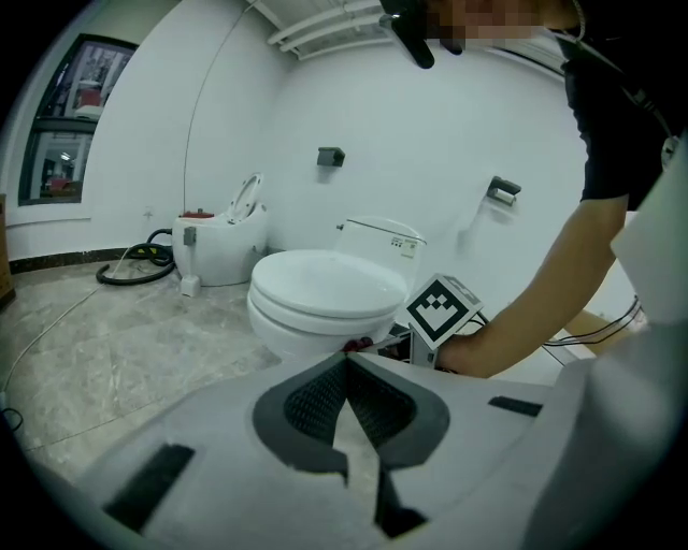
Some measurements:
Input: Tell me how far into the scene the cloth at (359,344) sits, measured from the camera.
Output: about 25.2 cm
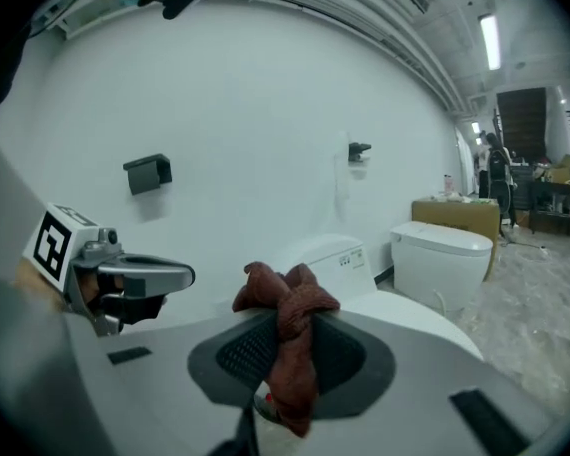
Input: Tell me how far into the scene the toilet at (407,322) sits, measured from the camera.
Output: about 29.7 cm
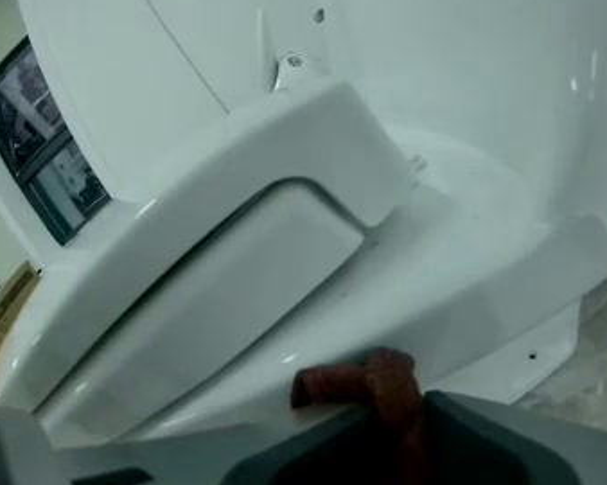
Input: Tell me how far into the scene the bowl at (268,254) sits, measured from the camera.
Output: about 10.4 cm
